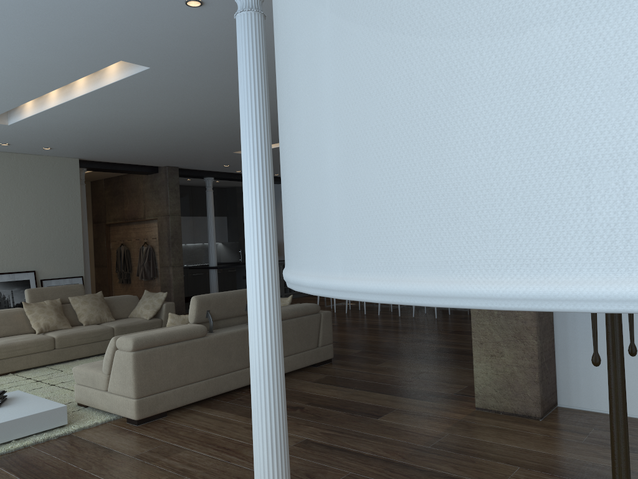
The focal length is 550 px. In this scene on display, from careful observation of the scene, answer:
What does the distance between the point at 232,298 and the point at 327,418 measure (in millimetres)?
1623

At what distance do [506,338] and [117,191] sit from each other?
9.85 metres

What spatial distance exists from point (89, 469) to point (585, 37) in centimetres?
397

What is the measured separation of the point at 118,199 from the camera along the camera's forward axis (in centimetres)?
1194

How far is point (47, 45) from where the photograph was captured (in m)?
4.24

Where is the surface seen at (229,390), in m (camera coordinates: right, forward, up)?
(-0.83, 5.11, -1.40)

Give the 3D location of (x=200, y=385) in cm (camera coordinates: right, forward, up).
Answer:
(-104, 485, -128)

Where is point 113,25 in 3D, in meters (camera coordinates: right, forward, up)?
(-1.46, 3.92, 1.52)

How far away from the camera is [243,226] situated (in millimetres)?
15391

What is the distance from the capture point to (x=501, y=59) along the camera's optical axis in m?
0.31

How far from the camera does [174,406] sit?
464cm

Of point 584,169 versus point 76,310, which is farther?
point 76,310

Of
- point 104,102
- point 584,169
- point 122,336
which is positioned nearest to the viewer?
point 584,169

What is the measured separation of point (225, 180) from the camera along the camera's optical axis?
1286cm

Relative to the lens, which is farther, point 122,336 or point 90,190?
point 90,190

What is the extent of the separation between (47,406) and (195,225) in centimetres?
1044

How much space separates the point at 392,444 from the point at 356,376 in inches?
74.5

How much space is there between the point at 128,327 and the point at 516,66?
789 cm

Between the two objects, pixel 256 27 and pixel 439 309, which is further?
pixel 439 309

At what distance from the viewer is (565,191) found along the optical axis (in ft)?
0.96

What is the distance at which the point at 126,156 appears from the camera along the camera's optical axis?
9.52 meters

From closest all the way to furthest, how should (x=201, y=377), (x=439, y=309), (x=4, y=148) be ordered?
(x=201, y=377)
(x=4, y=148)
(x=439, y=309)

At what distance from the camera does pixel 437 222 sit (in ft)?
1.10
